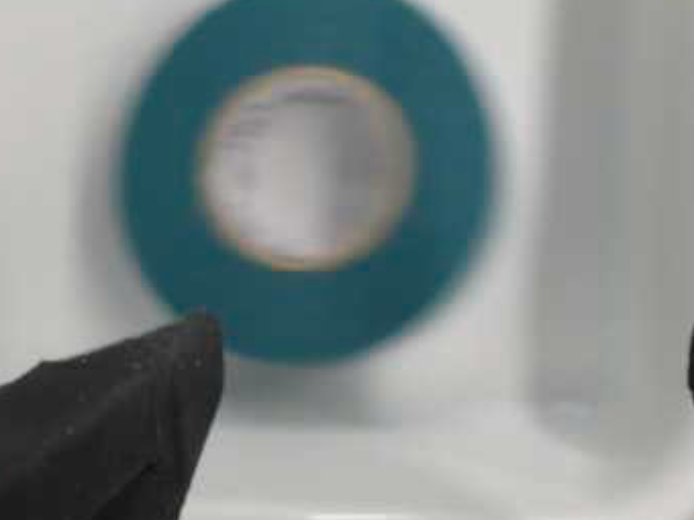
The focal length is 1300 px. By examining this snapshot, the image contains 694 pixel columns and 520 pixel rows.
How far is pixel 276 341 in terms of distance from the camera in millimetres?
235

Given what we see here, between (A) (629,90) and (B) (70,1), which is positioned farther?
(B) (70,1)

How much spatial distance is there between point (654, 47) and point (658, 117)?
0.015 metres

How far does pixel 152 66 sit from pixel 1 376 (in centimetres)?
7.1

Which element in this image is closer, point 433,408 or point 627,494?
point 627,494

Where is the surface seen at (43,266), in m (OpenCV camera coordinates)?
(-0.061, 0.001, 0.263)

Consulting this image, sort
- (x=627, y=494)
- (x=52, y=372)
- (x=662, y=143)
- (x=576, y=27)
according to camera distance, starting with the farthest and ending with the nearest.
(x=576, y=27) > (x=662, y=143) > (x=627, y=494) > (x=52, y=372)

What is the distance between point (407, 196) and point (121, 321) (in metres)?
0.066

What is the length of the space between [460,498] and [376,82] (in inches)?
2.98

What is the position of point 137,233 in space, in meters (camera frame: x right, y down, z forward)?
(-0.038, -0.005, 0.241)

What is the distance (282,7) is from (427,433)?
0.083 m

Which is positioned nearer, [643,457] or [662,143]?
[643,457]

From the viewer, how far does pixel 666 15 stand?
0.233 metres

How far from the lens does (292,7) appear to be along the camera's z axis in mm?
238

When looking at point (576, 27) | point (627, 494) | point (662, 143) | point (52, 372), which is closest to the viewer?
point (52, 372)

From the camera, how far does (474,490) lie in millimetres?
216

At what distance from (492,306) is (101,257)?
0.258 feet

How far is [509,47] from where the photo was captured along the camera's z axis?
24.9 centimetres

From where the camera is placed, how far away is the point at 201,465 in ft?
0.763

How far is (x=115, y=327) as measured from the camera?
0.259 meters

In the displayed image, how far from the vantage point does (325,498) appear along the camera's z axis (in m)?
0.213

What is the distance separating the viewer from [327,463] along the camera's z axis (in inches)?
9.19

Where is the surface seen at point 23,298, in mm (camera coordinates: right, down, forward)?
(-65, 8, 263)
